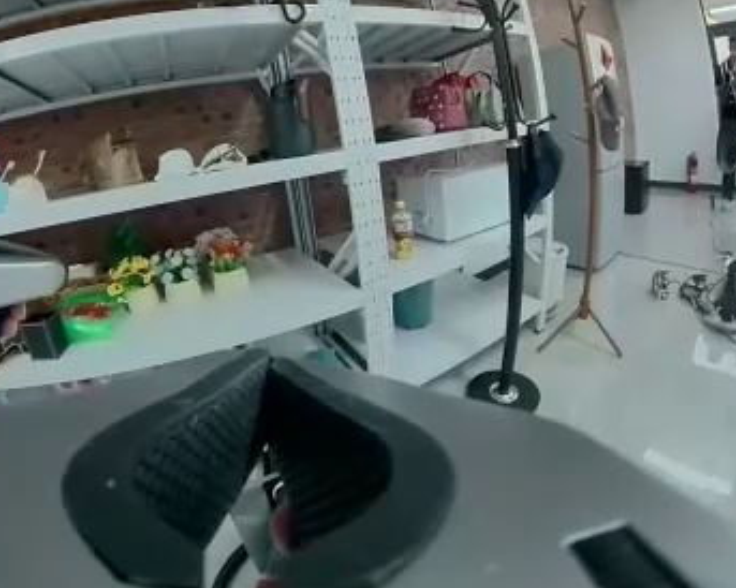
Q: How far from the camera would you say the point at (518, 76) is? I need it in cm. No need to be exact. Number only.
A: 193
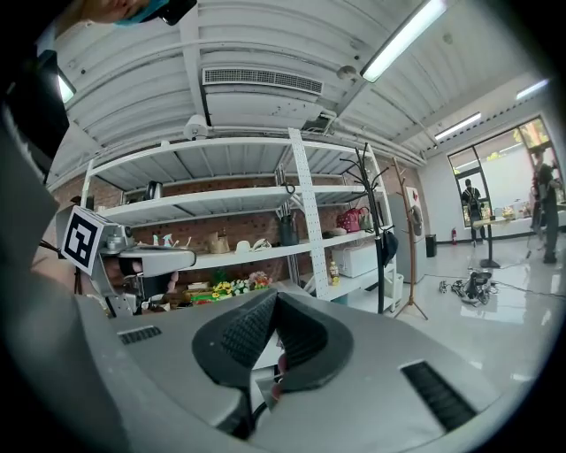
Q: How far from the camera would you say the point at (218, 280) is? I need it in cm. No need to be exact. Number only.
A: 105
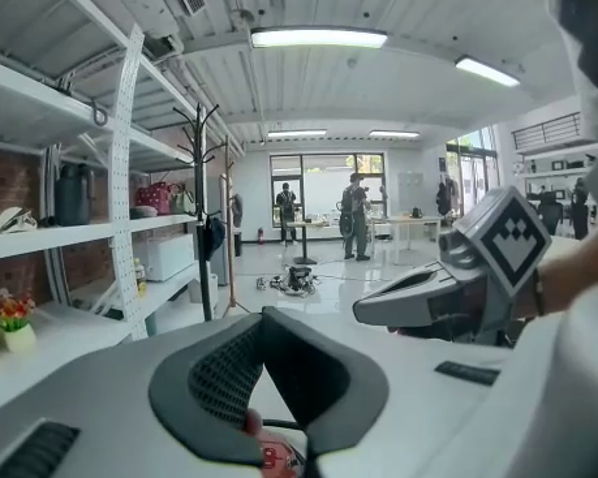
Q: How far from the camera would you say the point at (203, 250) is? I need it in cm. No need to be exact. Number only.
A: 110
